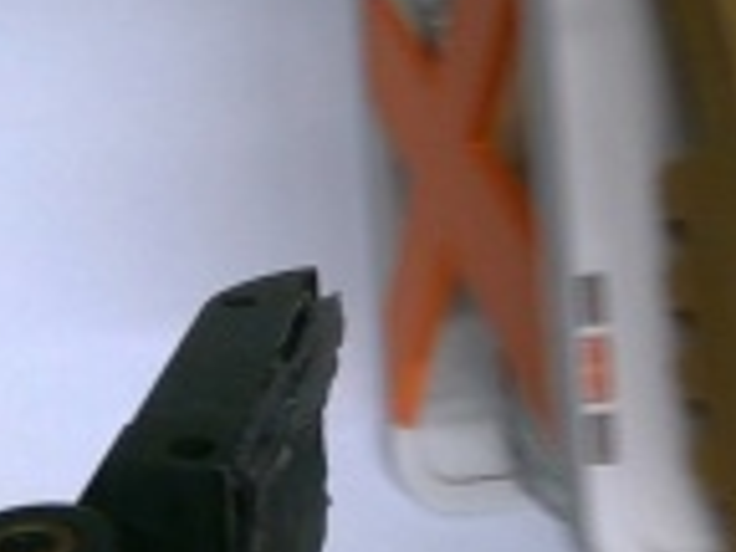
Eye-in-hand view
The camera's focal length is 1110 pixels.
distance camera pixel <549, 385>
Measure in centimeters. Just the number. 22.3
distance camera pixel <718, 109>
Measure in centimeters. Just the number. 19.2
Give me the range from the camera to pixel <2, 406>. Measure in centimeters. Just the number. 35.4
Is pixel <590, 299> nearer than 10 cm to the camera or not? No
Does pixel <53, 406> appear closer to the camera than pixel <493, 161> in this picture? No
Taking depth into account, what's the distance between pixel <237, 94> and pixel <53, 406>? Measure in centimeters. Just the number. 11.7
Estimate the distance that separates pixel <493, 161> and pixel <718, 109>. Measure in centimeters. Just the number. 7.5
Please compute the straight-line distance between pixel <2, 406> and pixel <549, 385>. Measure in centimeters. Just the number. 19.9
